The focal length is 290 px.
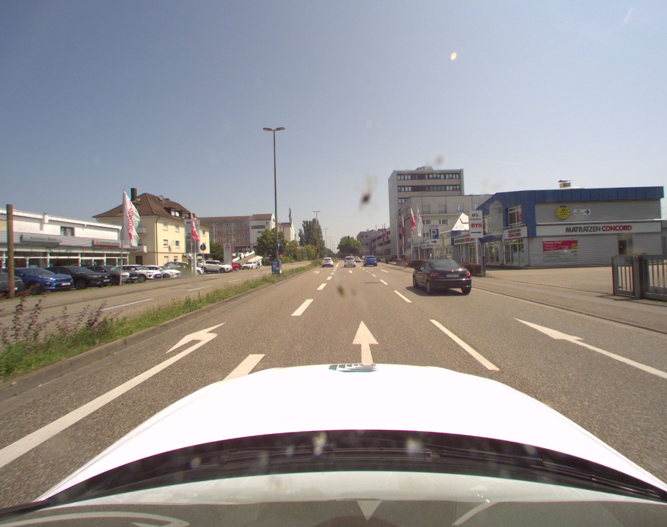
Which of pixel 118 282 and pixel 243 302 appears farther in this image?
pixel 118 282

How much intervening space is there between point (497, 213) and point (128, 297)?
31.1 metres

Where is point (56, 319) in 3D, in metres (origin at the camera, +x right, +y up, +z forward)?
(-3.94, -0.78, 4.39)

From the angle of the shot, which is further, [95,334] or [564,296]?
[564,296]

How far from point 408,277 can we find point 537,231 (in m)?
12.6

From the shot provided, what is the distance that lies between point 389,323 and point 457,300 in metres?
4.24

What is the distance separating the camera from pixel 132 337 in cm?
544

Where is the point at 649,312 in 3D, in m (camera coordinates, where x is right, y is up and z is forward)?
(7.36, -1.12, 6.38)

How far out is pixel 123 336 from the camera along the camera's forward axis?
17.8 ft

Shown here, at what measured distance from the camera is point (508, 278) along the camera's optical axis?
608 inches

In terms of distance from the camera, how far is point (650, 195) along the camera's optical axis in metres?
23.1

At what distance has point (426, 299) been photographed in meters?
10.1

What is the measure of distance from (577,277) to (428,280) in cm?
969

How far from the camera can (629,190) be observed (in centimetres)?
2311

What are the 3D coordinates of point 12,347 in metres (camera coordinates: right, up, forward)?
(-4.17, -1.08, 4.05)

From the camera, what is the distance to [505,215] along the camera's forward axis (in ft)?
88.1

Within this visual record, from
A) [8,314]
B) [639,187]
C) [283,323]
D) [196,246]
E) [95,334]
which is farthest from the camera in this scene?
[196,246]

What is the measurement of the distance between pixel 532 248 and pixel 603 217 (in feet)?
22.4

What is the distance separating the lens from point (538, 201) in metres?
23.5

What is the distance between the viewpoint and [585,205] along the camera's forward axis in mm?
23444

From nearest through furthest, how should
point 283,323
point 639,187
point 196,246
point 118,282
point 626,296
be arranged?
point 283,323, point 626,296, point 118,282, point 639,187, point 196,246

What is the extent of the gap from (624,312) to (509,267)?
805 inches

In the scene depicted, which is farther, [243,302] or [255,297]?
[255,297]
